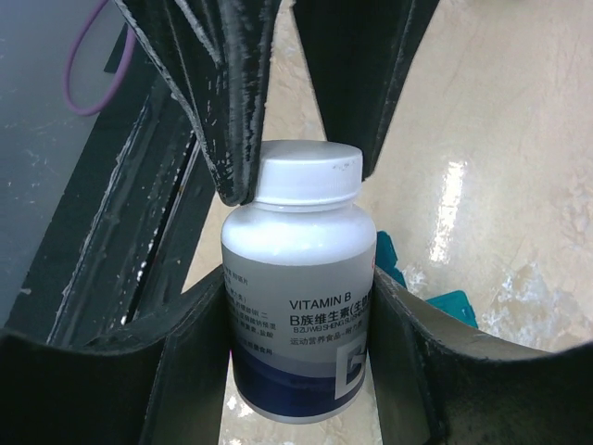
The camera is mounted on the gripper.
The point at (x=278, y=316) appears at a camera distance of 0.104 m.
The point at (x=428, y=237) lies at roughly 0.289 m from the camera.
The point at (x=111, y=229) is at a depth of 0.335 m.
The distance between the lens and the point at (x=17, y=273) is 0.336 m.
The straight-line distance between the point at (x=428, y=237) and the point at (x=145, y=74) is 0.323 m.
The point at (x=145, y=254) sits 0.325 m from the camera.
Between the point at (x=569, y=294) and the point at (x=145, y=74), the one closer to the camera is the point at (x=569, y=294).
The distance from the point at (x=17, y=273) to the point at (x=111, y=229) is 0.099 m.
